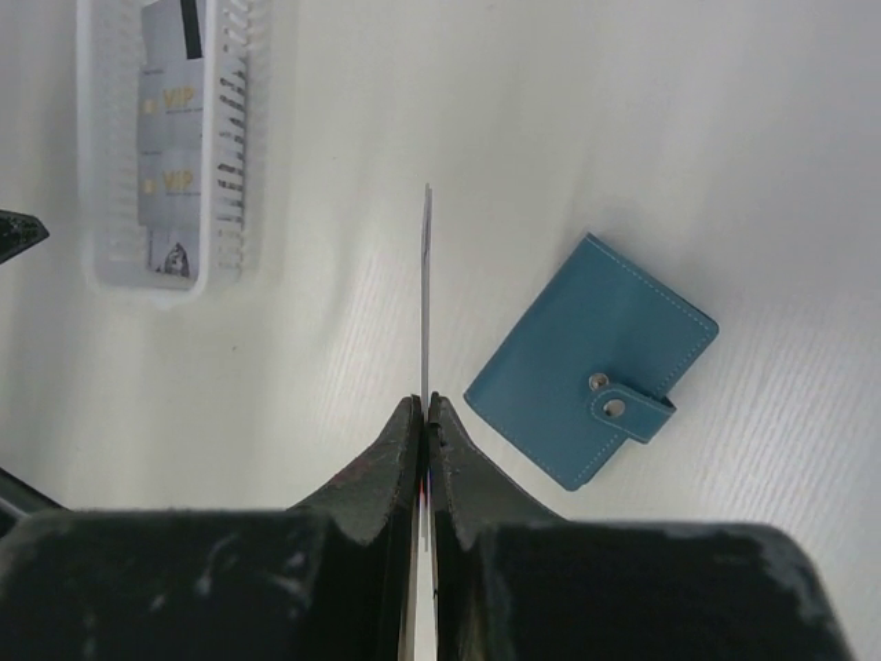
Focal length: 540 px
The card holder at pixel column 580, row 379 and the long white slotted plastic tray at pixel column 108, row 24 sit about 15.0 inches from each other.
The card holder is approximately 3.2 inches in width.
In the depth comparison of the long white slotted plastic tray and the card holder, the closer one is the card holder.
